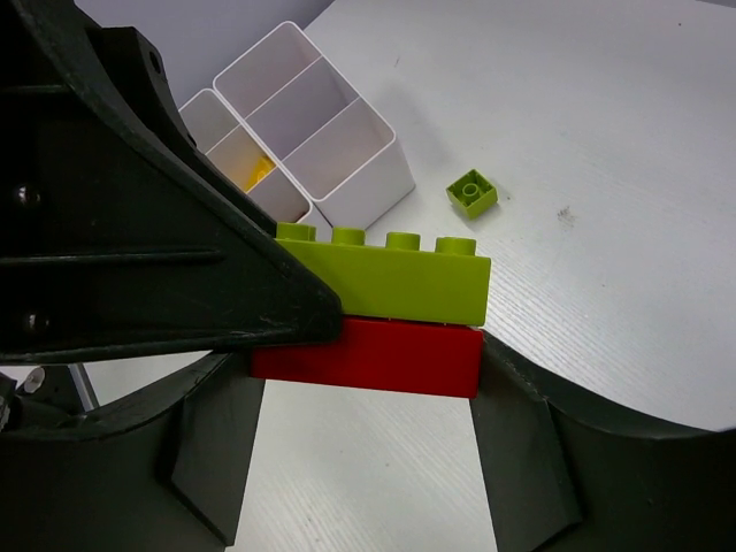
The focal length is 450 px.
Which one is closer to the lens, pixel (697, 29) or pixel (524, 523), in this image? Use a full sentence. Answer: Measured from the camera, the closer of pixel (697, 29) and pixel (524, 523) is pixel (524, 523).
what's the gap in depth from pixel (613, 321) to pixel (306, 415)
Use a full sentence. Answer: The depth of pixel (306, 415) exceeds that of pixel (613, 321) by 5.3cm.
How far away from the viewer does pixel (635, 390) sit? Use a full sentence. Answer: As far as I can tell, pixel (635, 390) is 30.1cm from the camera.
How far does pixel (602, 41) lie from the point of view of this shot? Use a full sentence. Answer: Pixel (602, 41) has a depth from the camera of 44.5cm.
distance pixel (697, 29) and pixel (524, 523)
Use a full sentence. Answer: A straight line from pixel (697, 29) to pixel (524, 523) would be 50.5cm long.
What distance separates pixel (683, 99) from the camera? Use a full sentence. Answer: From where the picture was taken, pixel (683, 99) is about 38.5cm away.
